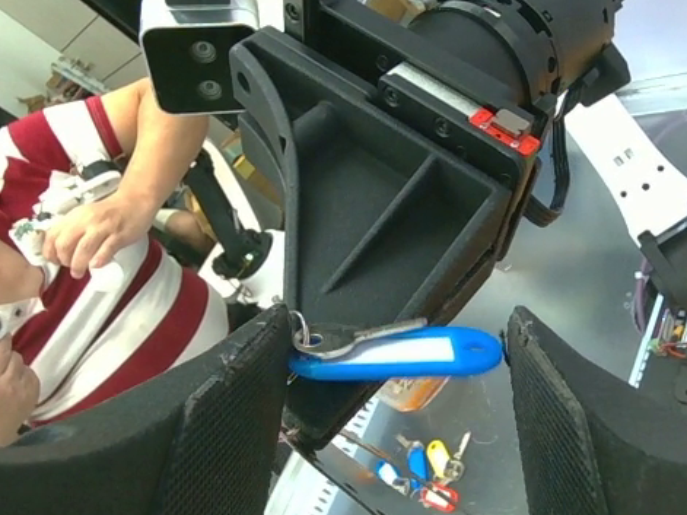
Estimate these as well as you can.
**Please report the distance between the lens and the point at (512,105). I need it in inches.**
roughly 6.7 inches

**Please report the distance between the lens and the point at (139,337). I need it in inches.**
roughly 40.4 inches

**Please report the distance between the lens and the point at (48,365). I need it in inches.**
roughly 38.4 inches

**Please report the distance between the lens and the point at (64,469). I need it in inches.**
roughly 2.3 inches

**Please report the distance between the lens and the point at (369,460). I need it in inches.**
roughly 31.0 inches

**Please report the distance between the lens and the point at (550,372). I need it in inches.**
roughly 3.7 inches

